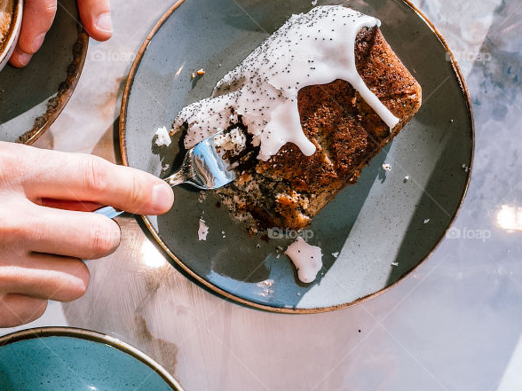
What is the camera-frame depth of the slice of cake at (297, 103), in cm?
67.5
